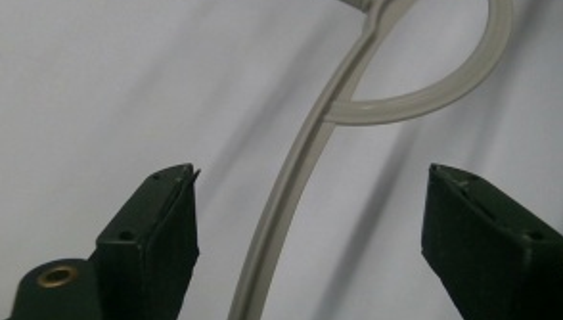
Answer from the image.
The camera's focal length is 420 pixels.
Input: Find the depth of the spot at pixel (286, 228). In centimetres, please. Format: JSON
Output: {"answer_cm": 23.2}
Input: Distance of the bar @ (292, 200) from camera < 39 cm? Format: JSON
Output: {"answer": true}
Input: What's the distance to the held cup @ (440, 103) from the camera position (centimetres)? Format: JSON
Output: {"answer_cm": null}
